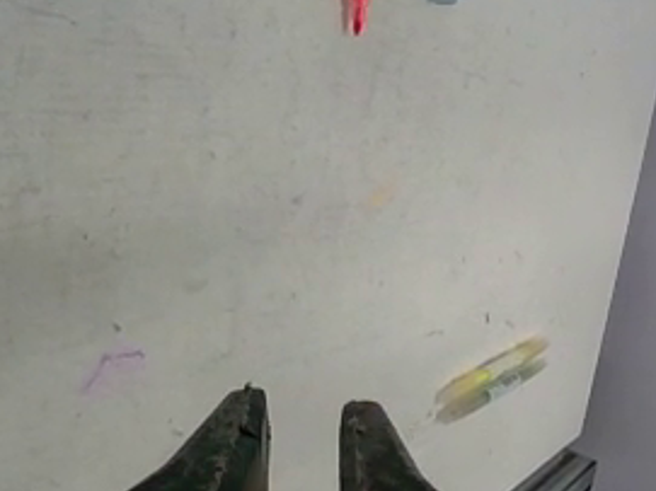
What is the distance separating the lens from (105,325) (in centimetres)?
28.9

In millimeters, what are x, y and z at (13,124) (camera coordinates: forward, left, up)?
(244, 80, 30)

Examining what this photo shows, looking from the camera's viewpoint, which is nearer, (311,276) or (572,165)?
(311,276)

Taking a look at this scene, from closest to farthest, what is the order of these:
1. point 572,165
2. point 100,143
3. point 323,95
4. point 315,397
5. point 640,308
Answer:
point 100,143 < point 323,95 < point 315,397 < point 572,165 < point 640,308

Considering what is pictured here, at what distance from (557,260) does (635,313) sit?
0.702ft

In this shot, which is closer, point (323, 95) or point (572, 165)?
point (323, 95)

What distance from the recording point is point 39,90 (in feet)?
0.816

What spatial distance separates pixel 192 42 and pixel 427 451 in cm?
31.4

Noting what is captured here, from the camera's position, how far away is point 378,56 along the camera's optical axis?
0.387 metres

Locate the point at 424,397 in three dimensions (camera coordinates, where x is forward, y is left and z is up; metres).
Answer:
(0.512, -0.053, -0.083)

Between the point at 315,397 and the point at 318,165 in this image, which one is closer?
the point at 318,165

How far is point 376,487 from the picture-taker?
101mm

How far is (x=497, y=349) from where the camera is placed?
1.929 feet

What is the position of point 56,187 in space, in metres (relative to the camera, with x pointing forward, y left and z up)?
(0.261, 0.074, 0.016)

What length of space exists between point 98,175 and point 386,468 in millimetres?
185

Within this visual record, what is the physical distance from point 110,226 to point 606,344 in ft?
2.136

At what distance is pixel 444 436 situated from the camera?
1.805 feet

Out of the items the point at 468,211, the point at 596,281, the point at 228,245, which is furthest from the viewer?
the point at 596,281

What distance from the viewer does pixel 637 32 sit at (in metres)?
0.678

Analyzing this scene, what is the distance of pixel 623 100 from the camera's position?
0.689 meters

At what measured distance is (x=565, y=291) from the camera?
0.680 metres

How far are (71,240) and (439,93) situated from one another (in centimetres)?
22.0

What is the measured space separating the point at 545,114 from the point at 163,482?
49.0 centimetres
